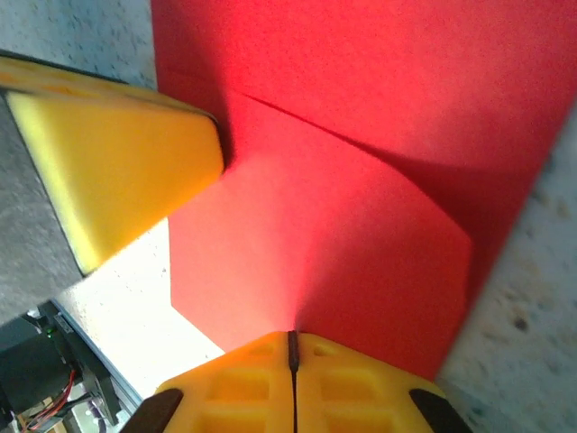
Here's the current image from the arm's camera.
Between the spot at 86,48 and the spot at 115,401, the one closer to the camera is the spot at 86,48.
From the look of it, the spot at 155,228 is 13.7 centimeters from the camera.
The Euclidean distance from the spot at 113,189 to the spot at 155,169 measures 1.0 centimeters.
